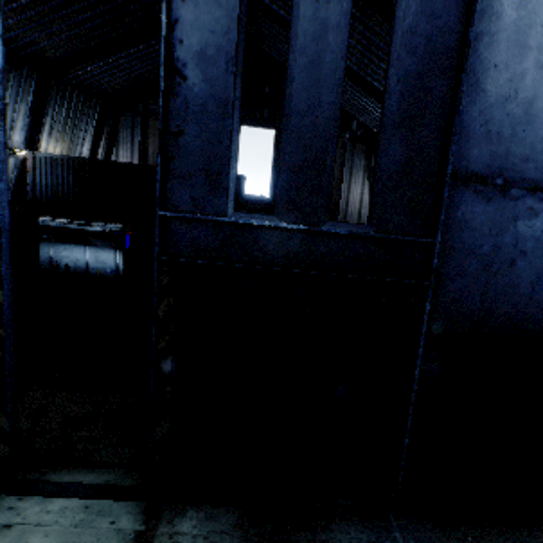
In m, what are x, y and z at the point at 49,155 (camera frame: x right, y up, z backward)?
(-12.37, 6.26, -35.02)

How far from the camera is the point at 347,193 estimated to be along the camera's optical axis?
56143mm

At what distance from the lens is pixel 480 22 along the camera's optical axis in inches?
365

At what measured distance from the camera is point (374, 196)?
31.2 feet

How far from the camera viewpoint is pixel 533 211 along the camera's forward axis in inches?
380

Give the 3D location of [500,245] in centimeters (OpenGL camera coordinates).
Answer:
(398, 42, -975)

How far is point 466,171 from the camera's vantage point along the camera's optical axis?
959 cm

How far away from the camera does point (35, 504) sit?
982cm

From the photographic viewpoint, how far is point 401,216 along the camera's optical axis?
31.3ft

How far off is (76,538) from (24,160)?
3386 cm

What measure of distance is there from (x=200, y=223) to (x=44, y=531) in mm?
5532

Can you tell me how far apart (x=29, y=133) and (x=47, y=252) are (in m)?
14.8

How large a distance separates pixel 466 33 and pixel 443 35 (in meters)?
0.37

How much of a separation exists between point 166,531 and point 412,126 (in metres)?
7.69

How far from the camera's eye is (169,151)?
9.43 metres

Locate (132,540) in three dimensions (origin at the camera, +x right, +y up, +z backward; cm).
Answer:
(-223, -437, -903)

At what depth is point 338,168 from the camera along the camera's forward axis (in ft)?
182
